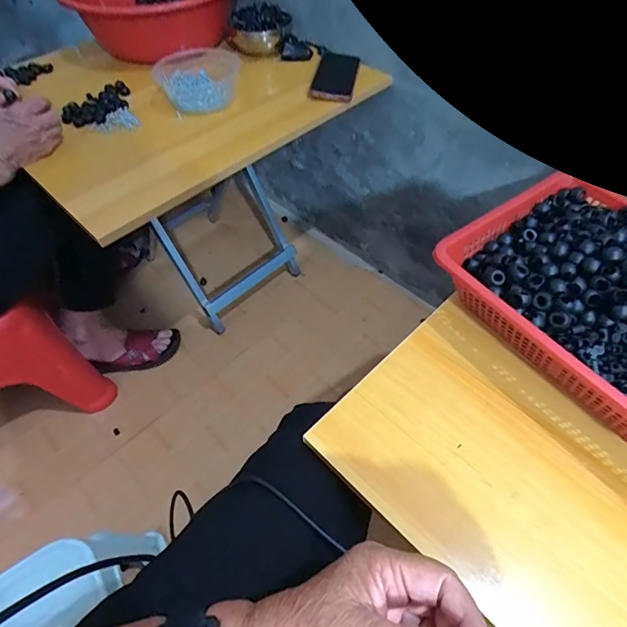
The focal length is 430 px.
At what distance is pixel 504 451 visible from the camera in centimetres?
36.8

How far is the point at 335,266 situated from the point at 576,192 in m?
0.78

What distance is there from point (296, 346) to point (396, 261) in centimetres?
33.8

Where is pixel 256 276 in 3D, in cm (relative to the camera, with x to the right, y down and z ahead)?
(-14.5, -9.3, 108.5)

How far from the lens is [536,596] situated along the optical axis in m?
0.31

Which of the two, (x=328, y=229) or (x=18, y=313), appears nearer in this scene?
(x=18, y=313)

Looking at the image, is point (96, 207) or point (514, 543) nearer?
point (514, 543)

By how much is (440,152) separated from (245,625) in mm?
810

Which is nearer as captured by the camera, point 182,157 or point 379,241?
point 182,157

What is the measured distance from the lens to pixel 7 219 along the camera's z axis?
689 mm

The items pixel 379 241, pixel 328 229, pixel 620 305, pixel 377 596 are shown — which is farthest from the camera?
pixel 328 229

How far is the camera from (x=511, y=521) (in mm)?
335

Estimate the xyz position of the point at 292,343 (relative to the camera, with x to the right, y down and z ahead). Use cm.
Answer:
(-5.2, 7.4, 106.4)

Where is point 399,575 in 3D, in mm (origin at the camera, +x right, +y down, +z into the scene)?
(50, 151, 247)

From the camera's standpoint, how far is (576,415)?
1.260 feet

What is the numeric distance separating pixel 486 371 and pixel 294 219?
1.02 meters

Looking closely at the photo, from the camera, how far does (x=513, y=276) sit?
39.1 centimetres

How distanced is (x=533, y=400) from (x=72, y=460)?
863 millimetres

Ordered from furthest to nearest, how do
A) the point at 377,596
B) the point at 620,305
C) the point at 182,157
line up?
the point at 182,157
the point at 620,305
the point at 377,596

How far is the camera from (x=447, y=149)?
807 mm

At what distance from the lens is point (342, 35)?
84.6 centimetres

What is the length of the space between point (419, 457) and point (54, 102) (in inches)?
31.65

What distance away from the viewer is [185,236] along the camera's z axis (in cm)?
128.7
